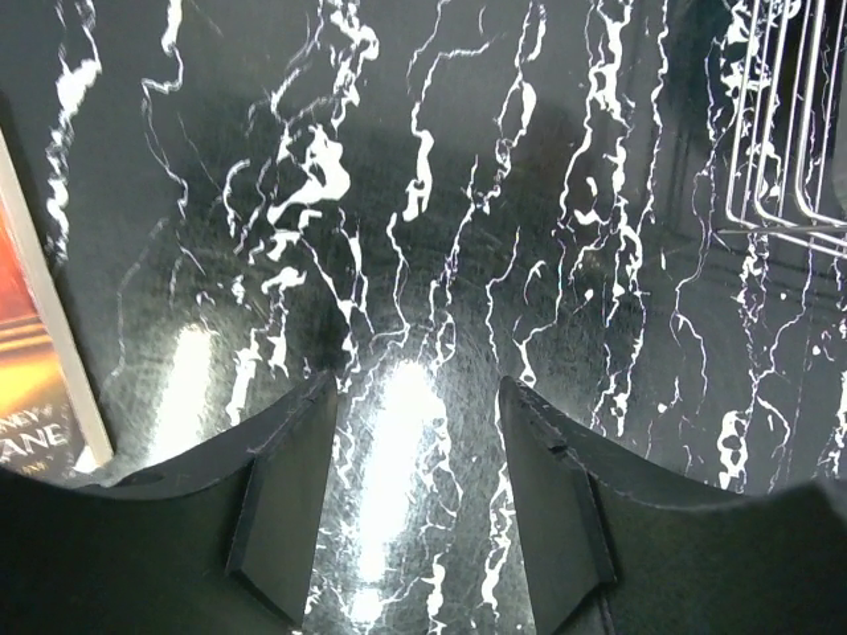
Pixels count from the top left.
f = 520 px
**Question:** Would you need to slide right to line up with the white-edged booklet at x=27, y=331? Reply YES or NO.
**Answer:** NO

